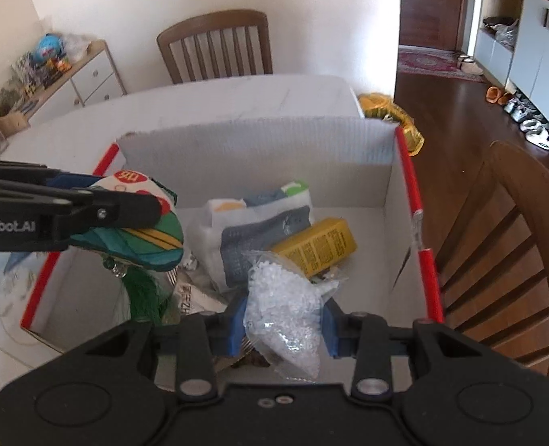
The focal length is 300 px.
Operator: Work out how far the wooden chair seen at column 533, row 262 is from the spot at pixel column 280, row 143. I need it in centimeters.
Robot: 128.6 cm.
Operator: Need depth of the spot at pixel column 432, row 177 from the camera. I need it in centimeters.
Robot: 134.8 cm.
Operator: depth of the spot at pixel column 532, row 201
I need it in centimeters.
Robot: 29.3 cm.
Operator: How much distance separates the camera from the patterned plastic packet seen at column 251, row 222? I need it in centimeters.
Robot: 24.8 cm.
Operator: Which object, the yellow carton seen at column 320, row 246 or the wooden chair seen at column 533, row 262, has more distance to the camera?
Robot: The wooden chair.
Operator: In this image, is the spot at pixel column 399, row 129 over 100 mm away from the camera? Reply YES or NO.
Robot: YES.
